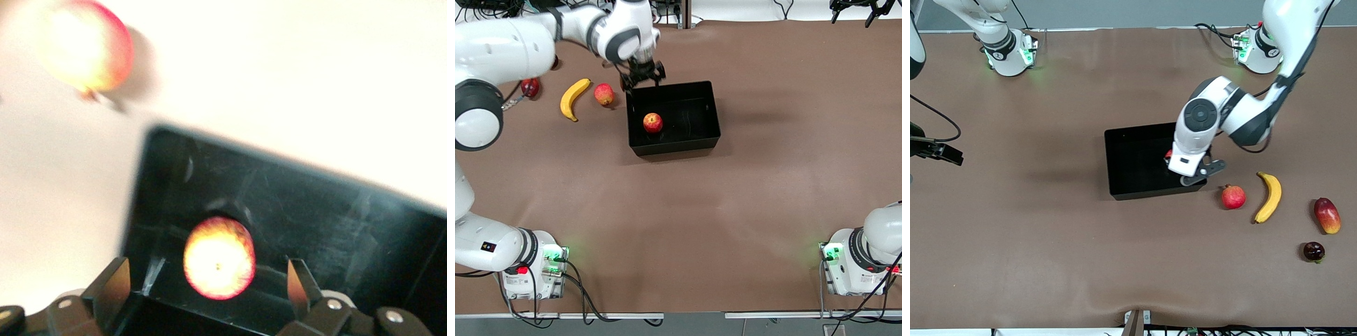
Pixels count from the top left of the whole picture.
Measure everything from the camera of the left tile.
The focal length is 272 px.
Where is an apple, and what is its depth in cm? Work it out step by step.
Position in the image: (218, 258)
Opposite edges: (183, 258), (255, 258)
Apparent size = 255 - 183 = 72 px
Actual size ≈ 7.0 cm
Distance from the camera = focal length · actual size / apparent size = 272 · 7.0 / 72 = 26.4 cm
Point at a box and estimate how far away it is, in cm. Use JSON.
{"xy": [335, 224], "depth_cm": 30.1}
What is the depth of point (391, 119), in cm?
27.4
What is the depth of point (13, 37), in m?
0.29
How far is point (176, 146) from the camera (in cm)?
28.7
